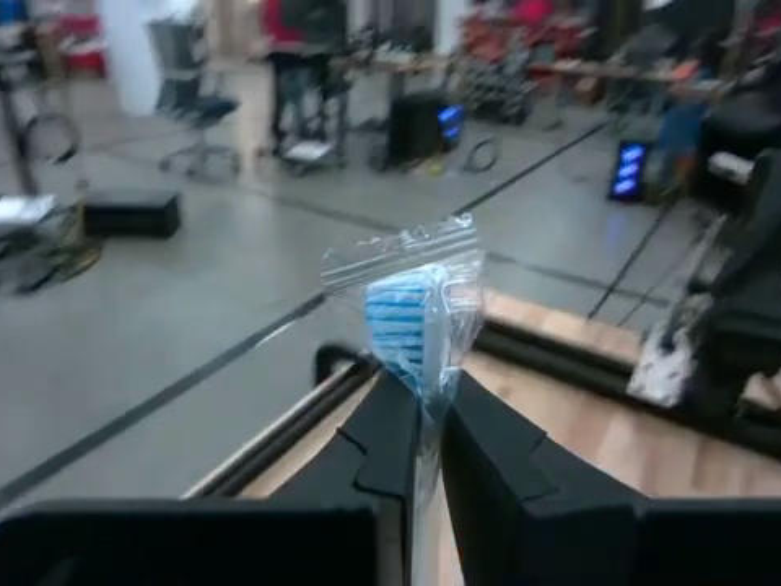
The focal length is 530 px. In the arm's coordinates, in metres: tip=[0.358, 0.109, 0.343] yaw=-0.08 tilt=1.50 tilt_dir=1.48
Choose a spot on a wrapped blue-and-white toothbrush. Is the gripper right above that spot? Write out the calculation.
Wrapped blue-and-white toothbrush: at (414, 310)
Spot straight below the gripper: (425, 389)
Offset right in the picture ≈ -0.005 m
Offset up in the picture ≈ -0.001 m
Picture right, in the arm's axes = (cos(yaw), sin(yaw)) = (cos(-0.08), sin(-0.08)) = (0.997, -0.080)
Picture up, in the arm's axes = (-sin(yaw), cos(yaw)) = (0.080, 0.997)
Move = offset right × picture right + offset up × picture up = -0.005 × (0.997, -0.080) + (-0.001) × (0.080, 0.997) = (-0.005, -0.001) m
Target = tip + move = (0.358, 0.109) + (-0.005, -0.001) = (0.353, 0.108) m
Length of the move = √((-0.005)² + (-0.001)²) = 0.005 m
Lined up (within 0.02 m)? 0.005 < 0.02, so yes
